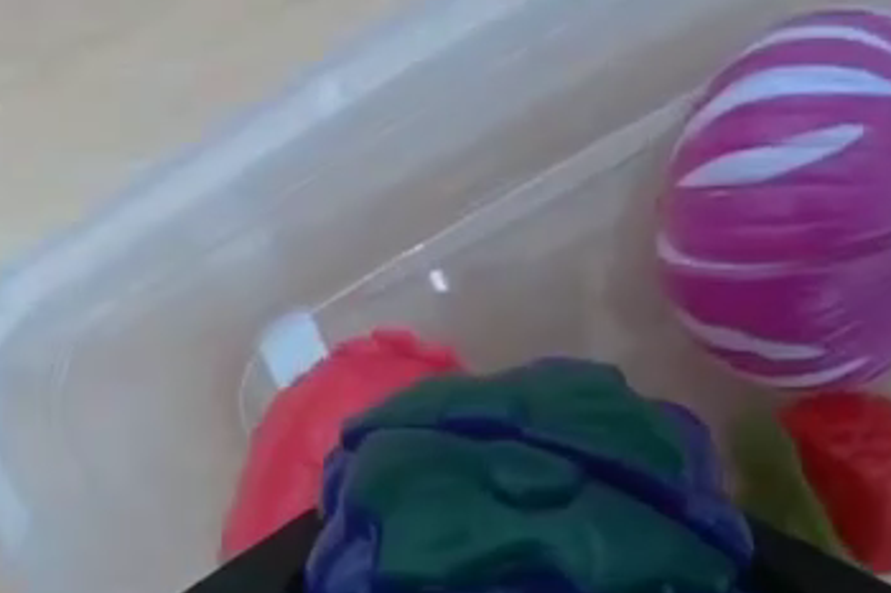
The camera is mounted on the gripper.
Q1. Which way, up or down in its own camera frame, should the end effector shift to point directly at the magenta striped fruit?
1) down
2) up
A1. 2) up

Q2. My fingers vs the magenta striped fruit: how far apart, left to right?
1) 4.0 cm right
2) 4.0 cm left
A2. 1) 4.0 cm right

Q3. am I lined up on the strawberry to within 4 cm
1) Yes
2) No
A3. 2) No

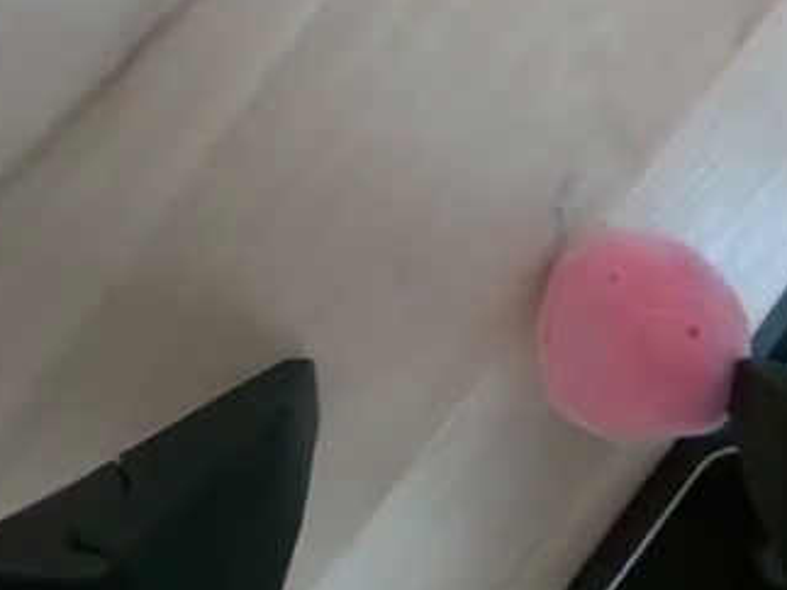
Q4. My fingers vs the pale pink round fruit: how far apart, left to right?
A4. 1.5 cm right.

